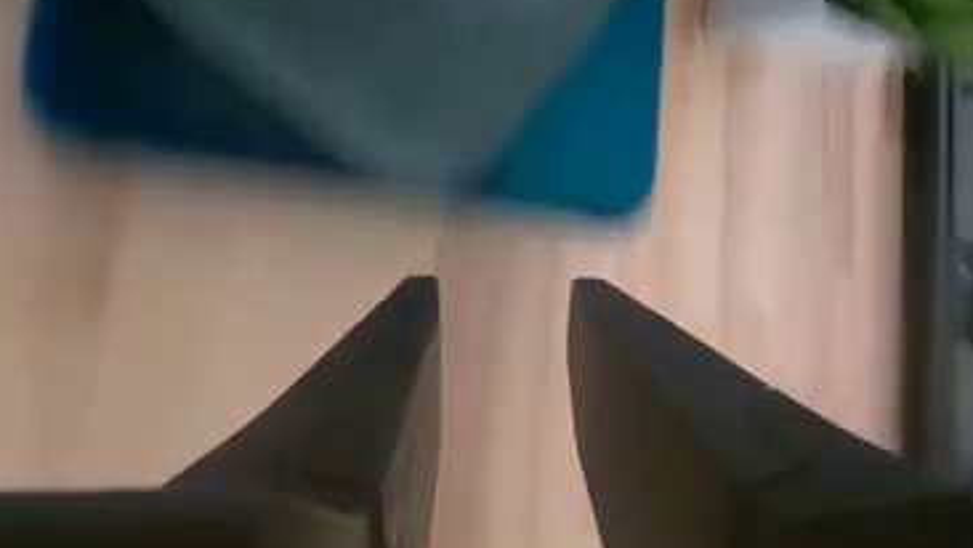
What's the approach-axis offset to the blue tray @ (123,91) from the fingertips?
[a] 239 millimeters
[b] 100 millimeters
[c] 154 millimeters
[c]
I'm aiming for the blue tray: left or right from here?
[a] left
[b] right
[a]
